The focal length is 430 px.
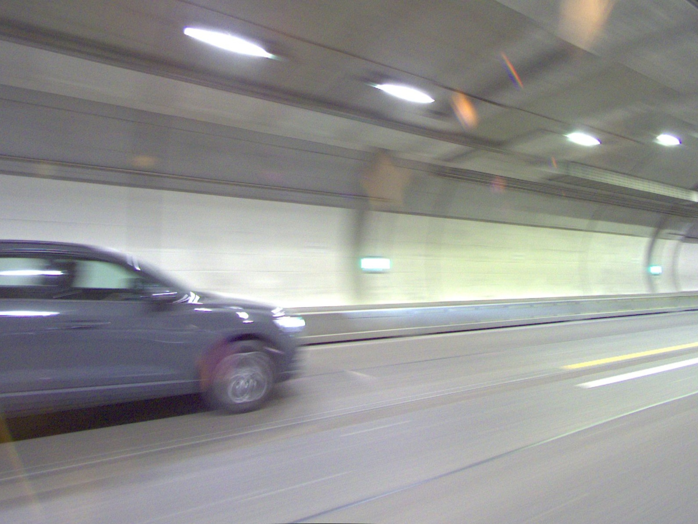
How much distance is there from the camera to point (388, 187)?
45.8 ft

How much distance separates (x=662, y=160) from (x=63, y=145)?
75.2ft

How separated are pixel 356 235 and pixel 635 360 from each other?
8308 millimetres

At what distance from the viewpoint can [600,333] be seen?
32.8 ft

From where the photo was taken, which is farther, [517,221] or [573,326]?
[517,221]

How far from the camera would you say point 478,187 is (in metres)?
16.0

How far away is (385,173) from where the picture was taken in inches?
534

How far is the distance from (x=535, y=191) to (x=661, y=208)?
1064 centimetres

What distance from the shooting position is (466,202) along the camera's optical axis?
52.9 ft

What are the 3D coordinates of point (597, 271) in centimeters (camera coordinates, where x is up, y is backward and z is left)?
(-45, -2215, -1238)

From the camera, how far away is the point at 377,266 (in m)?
14.5

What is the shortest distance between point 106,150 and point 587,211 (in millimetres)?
19912

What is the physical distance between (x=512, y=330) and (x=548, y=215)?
35.0 feet

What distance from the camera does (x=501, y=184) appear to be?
16369 mm

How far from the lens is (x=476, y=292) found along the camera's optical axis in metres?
17.0

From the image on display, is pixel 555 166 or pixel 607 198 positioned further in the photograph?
pixel 607 198

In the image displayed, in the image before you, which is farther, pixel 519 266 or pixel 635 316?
pixel 519 266

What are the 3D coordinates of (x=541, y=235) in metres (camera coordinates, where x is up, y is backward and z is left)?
(1.10, -19.30, -8.38)

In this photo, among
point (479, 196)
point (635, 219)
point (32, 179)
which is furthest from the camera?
point (635, 219)

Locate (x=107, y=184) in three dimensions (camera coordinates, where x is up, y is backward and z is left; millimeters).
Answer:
(1739, -9718, 5626)

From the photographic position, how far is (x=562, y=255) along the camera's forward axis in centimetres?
2046

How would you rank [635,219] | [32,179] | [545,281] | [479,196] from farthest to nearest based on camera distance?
[635,219], [545,281], [479,196], [32,179]

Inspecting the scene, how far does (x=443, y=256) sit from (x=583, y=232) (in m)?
9.12
